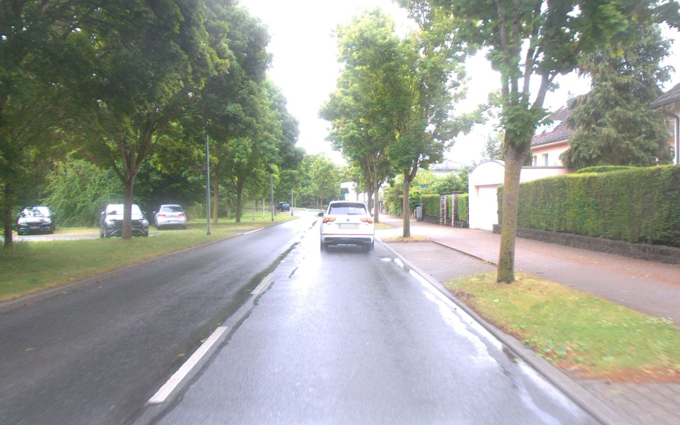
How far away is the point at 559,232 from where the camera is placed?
2084 cm

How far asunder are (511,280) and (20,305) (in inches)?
306

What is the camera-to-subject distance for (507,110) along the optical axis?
417 inches

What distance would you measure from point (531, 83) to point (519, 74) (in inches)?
43.4

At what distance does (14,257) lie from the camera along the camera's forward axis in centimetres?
1667

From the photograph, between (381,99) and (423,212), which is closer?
(381,99)

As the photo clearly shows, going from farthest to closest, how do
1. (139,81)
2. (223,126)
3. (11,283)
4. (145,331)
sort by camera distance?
(223,126), (139,81), (11,283), (145,331)

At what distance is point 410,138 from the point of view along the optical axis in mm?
25641

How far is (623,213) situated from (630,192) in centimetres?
67

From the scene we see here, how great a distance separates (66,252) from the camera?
60.0 ft

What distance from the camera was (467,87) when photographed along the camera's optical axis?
24374 millimetres

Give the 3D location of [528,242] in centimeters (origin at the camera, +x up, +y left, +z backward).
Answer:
(-101, -652, -2153)

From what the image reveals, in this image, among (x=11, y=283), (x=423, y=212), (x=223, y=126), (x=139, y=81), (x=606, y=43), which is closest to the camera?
(x=606, y=43)

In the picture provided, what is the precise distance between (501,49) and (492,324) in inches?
210

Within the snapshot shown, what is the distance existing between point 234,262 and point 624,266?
9.38m

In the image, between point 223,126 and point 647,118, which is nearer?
point 223,126

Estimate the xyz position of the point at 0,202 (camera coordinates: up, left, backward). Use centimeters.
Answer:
(31, 1052, -1938)

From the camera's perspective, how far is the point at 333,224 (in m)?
19.9

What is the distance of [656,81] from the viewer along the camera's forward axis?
2850 centimetres

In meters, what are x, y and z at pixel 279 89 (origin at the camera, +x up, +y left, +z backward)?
(9.40, 4.87, -49.67)

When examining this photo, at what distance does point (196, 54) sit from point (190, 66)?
4.77 feet

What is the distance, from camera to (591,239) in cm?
1812

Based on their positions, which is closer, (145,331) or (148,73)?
(145,331)
